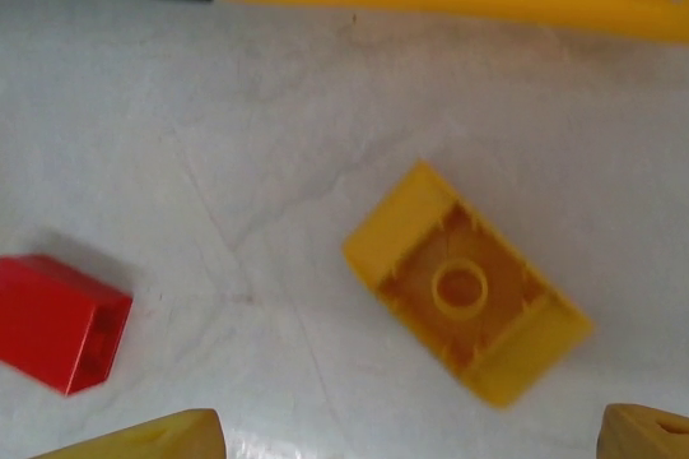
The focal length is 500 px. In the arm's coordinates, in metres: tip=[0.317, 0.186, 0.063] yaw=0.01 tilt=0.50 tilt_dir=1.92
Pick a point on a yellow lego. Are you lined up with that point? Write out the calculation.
Yellow lego: pixel (446, 273)
Spot straight below the gripper: (440, 372)
Error right in the picture ≈ 0.004 m
Error up in the picture ≈ 0.029 m
Picture right, in the arm's axes = (cos(yaw), sin(yaw)) = (cos(0.01), sin(0.01)) = (1.000, 0.010)
Picture up, in the arm's axes = (-sin(yaw), cos(yaw)) = (-0.010, 1.000)
Move = error right × picture right + error up × picture up = 0.004 × (1.000, 0.010) + 0.029 × (-0.010, 1.000) = (0.004, 0.029) m
Target = tip + move = (0.317, 0.186) + (0.004, 0.029) = (0.321, 0.215) m
Distance to move = √(0.004² + 0.029²) = 0.029 m
Lined up (within 0.02 m)? 0.029 ≥ 0.02, so no
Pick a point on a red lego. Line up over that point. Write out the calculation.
Red lego: pixel (64, 318)
Spot straight below the gripper: (440, 372)
Error right in the picture ≈ -0.112 m
Error up in the picture ≈ 0.016 m
Picture right, in the arm's axes = (cos(yaw), sin(yaw)) = (cos(0.01), sin(0.01)) = (1.000, 0.010)
Picture up, in the arm's axes = (-sin(yaw), cos(yaw)) = (-0.010, 1.000)
Move = error right × picture right + error up × picture up = -0.112 × (1.000, 0.010) + 0.016 × (-0.010, 1.000) = (-0.112, 0.015) m
Target = tip + move = (0.317, 0.186) + (-0.112, 0.015) = (0.205, 0.201) m
Distance to move = √((-0.112)² + 0.015²) = 0.113 m
Lined up before moving (within 0.02 m)? 0.113 ≥ 0.02, so no
